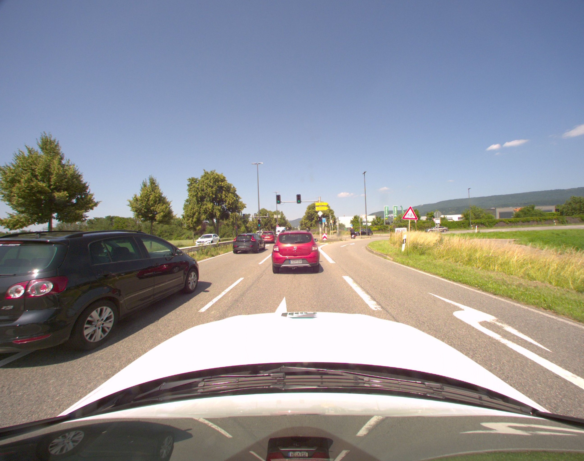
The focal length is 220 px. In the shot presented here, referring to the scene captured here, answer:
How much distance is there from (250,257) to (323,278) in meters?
7.05

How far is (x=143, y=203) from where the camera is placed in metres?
29.1

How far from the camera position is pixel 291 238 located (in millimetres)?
7506

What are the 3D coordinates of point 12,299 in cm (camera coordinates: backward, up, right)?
(-226, -71, -294)

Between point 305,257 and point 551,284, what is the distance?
6568 millimetres

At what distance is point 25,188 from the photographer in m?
16.5

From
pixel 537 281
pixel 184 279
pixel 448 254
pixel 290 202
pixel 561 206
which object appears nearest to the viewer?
pixel 184 279

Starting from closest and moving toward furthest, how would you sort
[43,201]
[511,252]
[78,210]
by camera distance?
1. [511,252]
2. [43,201]
3. [78,210]

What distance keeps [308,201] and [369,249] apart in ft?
65.3

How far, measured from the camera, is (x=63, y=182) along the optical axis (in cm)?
1812

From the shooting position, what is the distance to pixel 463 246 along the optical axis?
9.46 m

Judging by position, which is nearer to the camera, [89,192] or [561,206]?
[89,192]

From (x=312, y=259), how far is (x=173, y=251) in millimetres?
4216

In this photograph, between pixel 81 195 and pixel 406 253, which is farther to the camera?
pixel 81 195

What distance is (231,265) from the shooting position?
32.8 ft

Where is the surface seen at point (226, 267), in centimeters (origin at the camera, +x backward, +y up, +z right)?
(-930, -163, -297)

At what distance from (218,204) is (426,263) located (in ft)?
171

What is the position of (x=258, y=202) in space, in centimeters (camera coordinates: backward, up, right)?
(-3435, 419, -590)

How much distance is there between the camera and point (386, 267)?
8442 mm

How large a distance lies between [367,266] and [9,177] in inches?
1050

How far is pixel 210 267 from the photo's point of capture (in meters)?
9.38

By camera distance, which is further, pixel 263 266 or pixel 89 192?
pixel 89 192

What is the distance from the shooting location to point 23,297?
236cm
